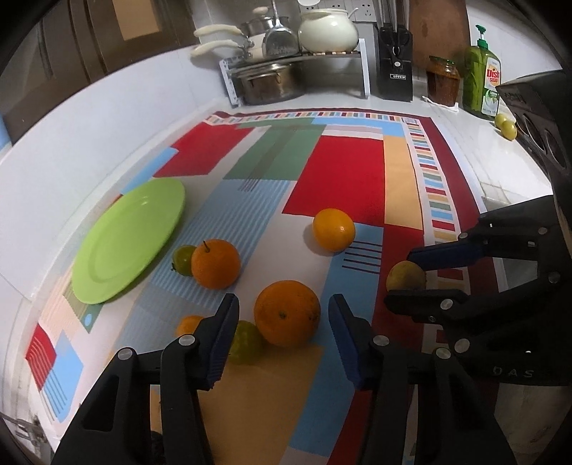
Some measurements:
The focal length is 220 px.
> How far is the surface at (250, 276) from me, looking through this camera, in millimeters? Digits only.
178
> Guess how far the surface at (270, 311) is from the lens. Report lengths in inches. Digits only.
4.7
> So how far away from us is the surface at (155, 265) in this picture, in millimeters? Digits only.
208
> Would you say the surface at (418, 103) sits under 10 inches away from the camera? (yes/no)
No
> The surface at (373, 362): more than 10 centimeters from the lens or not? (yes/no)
No
